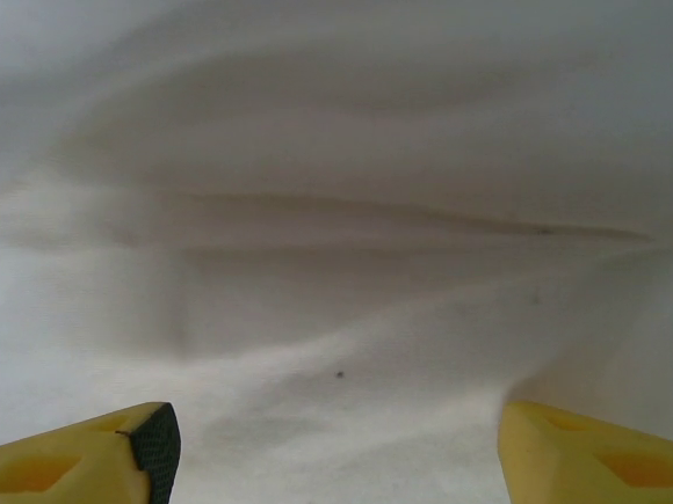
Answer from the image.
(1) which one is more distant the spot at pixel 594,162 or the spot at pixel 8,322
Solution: The spot at pixel 8,322
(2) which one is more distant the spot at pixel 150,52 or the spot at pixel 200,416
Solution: The spot at pixel 200,416
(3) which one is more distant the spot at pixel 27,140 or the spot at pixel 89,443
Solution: The spot at pixel 27,140
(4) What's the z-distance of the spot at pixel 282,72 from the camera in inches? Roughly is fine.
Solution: Around 3 inches
